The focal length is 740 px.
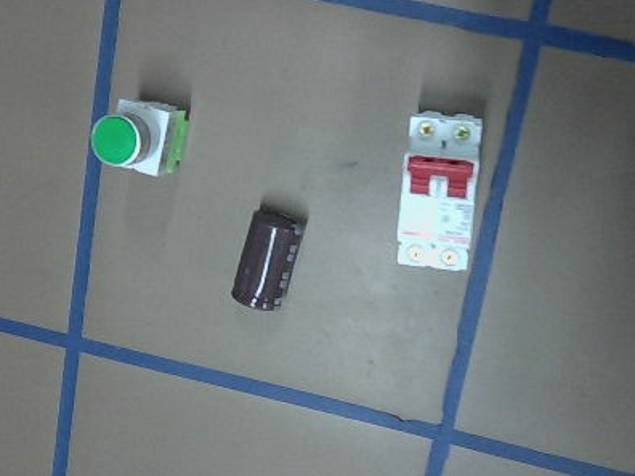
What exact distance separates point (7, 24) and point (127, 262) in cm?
16.1

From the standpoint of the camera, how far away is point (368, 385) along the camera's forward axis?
457mm

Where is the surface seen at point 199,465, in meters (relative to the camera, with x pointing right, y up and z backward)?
(-0.077, -0.148, -0.489)

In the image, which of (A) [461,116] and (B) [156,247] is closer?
(A) [461,116]

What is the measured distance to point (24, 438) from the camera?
51.0cm

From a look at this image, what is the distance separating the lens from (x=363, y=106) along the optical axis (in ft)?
1.392

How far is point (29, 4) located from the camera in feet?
1.475

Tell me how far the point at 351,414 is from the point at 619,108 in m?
0.239

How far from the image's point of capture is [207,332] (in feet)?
1.542

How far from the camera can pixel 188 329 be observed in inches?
18.58

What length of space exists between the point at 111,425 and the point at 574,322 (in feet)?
0.991

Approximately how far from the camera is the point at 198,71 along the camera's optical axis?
439mm

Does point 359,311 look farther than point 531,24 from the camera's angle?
Yes

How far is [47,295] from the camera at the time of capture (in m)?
0.486

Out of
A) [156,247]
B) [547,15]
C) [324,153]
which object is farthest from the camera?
[156,247]

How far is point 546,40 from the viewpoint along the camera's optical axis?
397 millimetres

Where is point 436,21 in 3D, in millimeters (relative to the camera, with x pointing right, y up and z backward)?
(66, 120, -406)

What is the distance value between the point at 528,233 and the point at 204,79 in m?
0.209

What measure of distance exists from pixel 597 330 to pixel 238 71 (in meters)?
0.257

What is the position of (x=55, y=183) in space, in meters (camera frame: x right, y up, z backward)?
(-0.164, 0.034, -0.469)

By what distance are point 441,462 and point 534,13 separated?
0.270 metres

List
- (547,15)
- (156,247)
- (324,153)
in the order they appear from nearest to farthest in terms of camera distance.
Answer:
(547,15), (324,153), (156,247)
